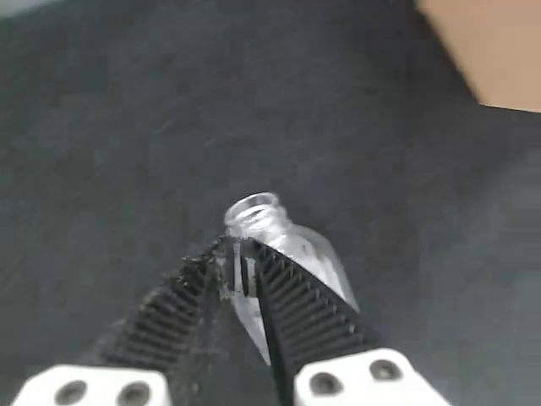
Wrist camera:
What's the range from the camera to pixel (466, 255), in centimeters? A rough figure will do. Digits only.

20

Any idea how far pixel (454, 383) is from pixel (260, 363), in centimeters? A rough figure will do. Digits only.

13

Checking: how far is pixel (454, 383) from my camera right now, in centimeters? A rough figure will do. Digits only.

23

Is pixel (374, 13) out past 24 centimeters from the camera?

No

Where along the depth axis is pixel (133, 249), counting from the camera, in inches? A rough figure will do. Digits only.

6

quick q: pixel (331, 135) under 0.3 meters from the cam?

Yes

